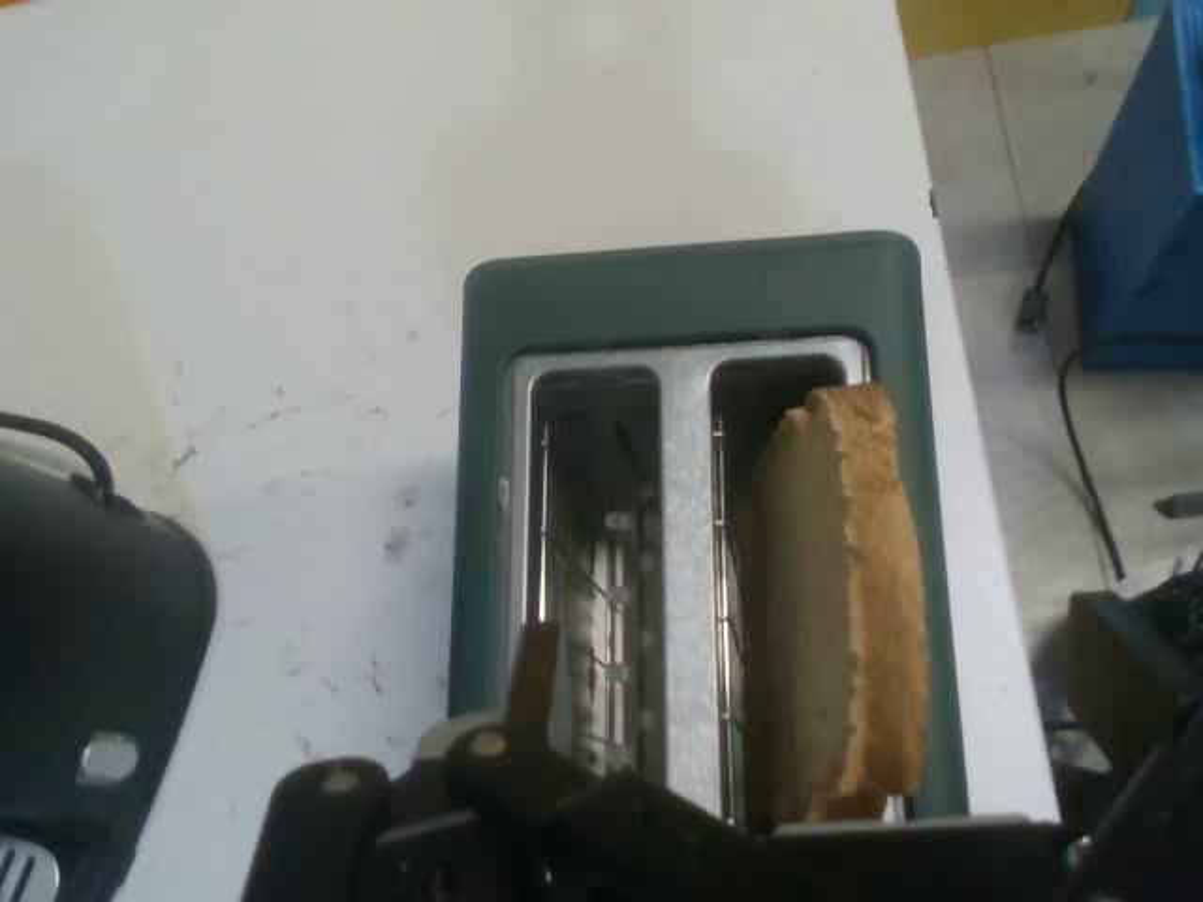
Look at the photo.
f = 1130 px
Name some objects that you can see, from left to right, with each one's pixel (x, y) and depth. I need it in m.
green toaster: [617, 408], 0.330 m
bread slice: [841, 583], 0.235 m
blue box: [1138, 217], 0.842 m

